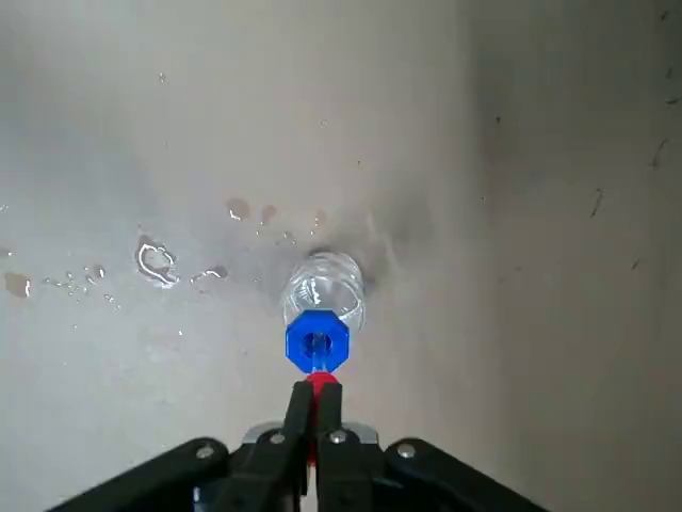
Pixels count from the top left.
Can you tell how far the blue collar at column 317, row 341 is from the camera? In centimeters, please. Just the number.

21.6

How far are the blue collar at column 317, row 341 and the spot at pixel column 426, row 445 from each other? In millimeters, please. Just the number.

118

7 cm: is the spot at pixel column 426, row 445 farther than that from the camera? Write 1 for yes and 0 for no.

1

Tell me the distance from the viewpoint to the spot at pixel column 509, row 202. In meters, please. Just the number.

0.304

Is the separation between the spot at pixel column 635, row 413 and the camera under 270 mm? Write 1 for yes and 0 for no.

0

